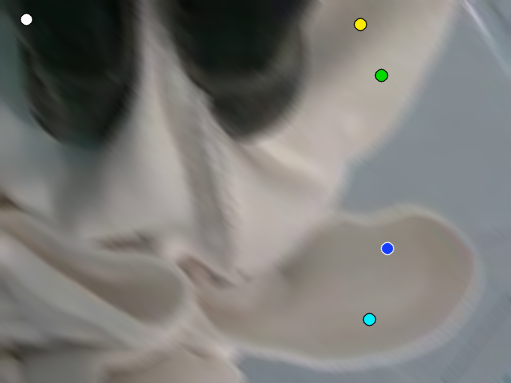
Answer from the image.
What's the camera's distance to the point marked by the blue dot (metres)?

0.144 m

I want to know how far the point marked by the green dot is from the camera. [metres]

0.115 m

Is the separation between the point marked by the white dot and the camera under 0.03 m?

no

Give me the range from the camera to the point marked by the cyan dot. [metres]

0.130 m

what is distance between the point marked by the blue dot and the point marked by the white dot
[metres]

0.096 m

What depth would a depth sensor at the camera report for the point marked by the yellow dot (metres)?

0.102 m

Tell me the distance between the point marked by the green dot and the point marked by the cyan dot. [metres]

0.044 m

